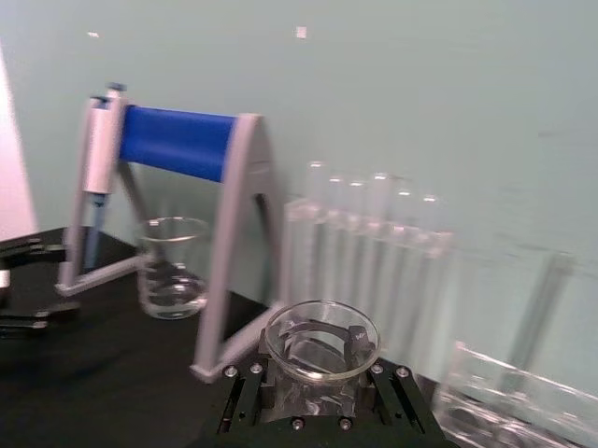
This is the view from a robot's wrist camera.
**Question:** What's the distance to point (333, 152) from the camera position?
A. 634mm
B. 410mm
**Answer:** B

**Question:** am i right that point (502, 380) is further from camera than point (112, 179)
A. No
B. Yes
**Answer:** A

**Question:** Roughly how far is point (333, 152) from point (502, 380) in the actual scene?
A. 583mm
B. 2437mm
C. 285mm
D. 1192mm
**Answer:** C

